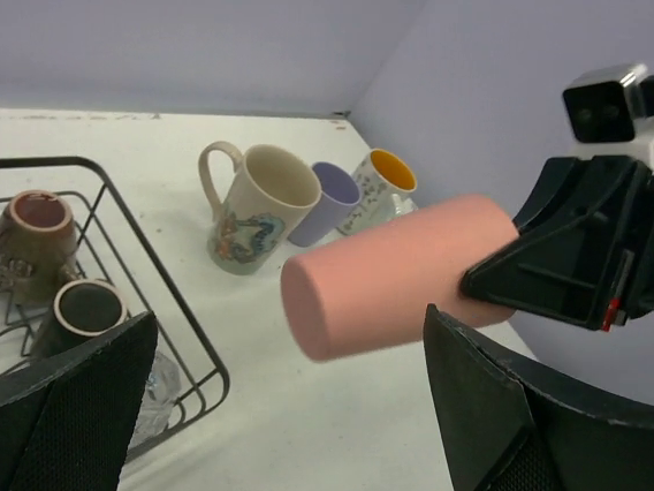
Question: If columns are counted from the image's right edge, is the salmon-pink plastic tumbler at (356, 294)'s column number minus the brown cup at (33, 246)'s negative or positive?
Answer: Negative

Question: Would a gripper starting at the left edge of the image have less or more risk of hitting the black mug at (88, 308) than one at the right edge?
Answer: More

Question: Dragging the mouse pointer from the black mug at (88, 308) to the salmon-pink plastic tumbler at (356, 294) in this image, which way would it move, left or right?
Answer: Right

Question: With y growing downward, would a filter keeping objects whose y is smaller than the y of the salmon-pink plastic tumbler at (356, 294) keep the cream mug at (261, 199)?
Answer: Yes

Question: Suppose the brown cup at (33, 246) stays put and the cream mug at (261, 199) gets nudged away from it. Seen from the camera, does the cream mug at (261, 199) slide right or left?
Answer: Right

